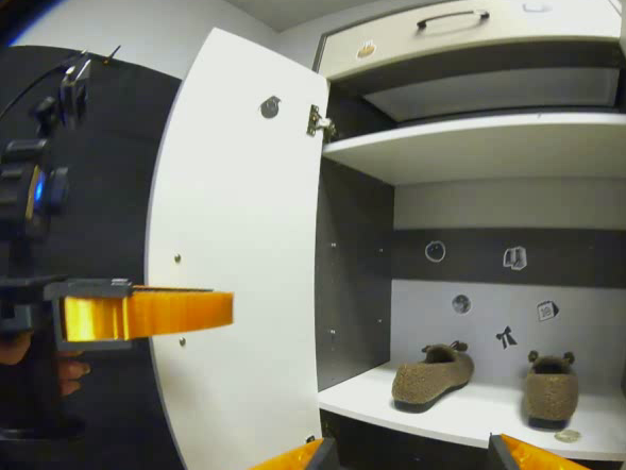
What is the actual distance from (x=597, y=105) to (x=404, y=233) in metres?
0.55

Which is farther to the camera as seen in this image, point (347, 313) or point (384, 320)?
point (384, 320)

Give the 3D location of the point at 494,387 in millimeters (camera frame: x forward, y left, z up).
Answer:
(464, -304, -297)

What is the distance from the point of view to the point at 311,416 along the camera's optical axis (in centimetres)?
46.7

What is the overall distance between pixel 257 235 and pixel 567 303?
544 mm

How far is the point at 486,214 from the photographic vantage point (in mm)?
616

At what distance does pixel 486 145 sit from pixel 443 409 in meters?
0.47

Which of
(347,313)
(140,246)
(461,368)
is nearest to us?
(461,368)

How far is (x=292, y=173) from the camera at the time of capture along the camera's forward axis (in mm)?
507

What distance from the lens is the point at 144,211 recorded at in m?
0.93

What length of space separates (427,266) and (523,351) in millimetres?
284

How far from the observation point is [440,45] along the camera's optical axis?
0.43 metres

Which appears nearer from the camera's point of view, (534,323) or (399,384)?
(399,384)

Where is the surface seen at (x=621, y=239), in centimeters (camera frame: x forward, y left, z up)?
(42.2, -54.0, 1.9)

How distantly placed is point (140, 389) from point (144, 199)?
0.62 m

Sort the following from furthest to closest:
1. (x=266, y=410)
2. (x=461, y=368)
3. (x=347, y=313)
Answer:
(x=347, y=313), (x=461, y=368), (x=266, y=410)

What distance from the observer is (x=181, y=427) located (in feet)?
1.05

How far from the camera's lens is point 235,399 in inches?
15.17

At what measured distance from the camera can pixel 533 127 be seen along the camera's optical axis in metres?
0.36

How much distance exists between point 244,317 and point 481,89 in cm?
61.1

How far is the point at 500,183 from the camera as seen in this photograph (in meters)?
0.61

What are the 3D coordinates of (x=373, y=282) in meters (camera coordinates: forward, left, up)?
(0.668, -0.121, -0.108)
